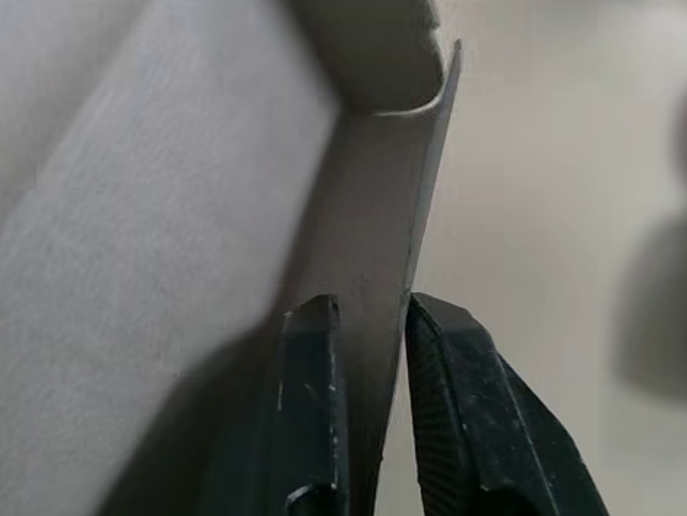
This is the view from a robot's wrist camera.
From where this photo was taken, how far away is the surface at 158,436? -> Around 3.2 in.
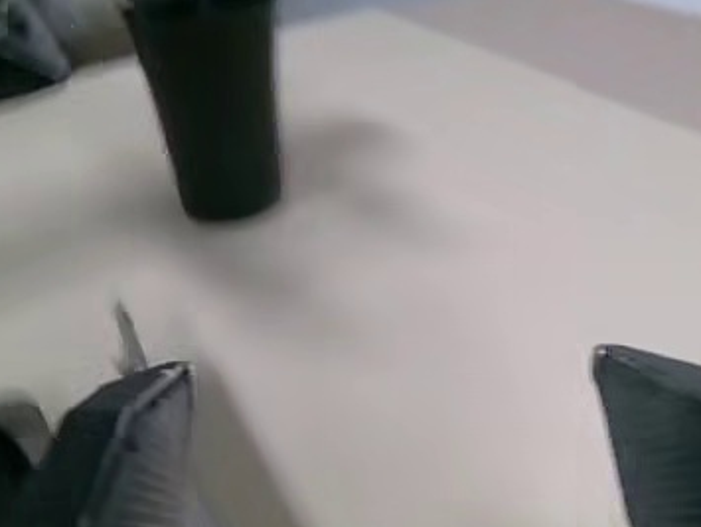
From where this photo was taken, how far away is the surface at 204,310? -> Around 14.2 in.
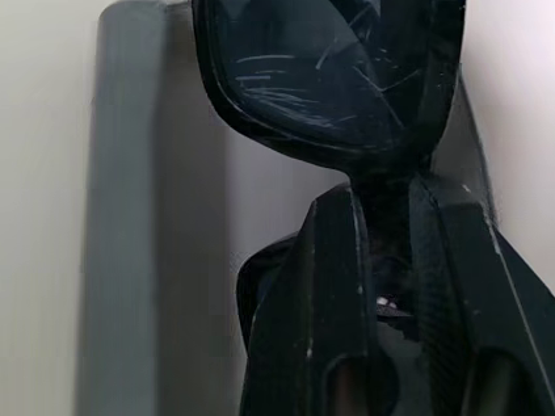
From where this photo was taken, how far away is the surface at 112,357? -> Around 5.2 in.
